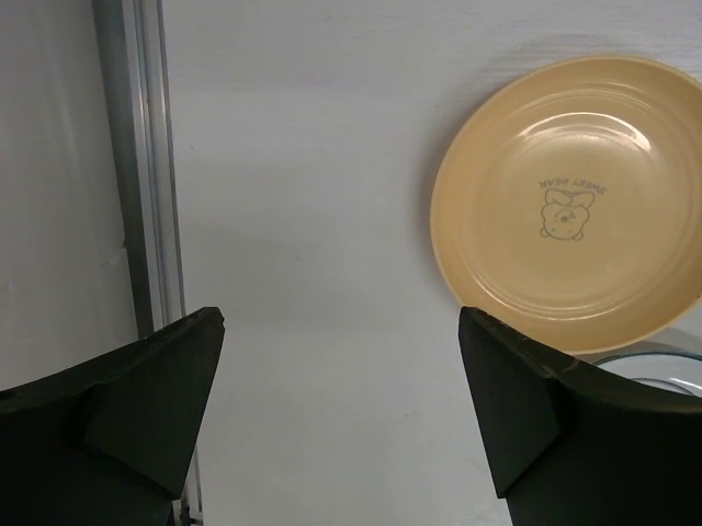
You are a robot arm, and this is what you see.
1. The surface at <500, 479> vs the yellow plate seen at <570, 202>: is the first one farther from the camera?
no
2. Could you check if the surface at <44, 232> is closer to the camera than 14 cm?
no
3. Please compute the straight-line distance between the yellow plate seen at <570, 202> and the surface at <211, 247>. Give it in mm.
277 mm
